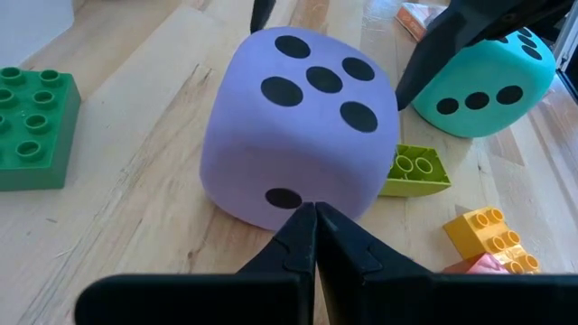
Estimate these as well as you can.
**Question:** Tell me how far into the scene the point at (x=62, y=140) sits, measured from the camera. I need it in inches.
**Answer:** 6 in

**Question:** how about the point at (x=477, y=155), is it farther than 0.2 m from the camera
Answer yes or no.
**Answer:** Yes

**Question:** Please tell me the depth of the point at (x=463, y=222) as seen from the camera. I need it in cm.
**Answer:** 19 cm

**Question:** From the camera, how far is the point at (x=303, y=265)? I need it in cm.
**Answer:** 6 cm

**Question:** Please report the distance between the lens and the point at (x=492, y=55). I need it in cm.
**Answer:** 21 cm

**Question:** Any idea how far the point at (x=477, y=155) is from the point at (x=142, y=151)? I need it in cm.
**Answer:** 27 cm

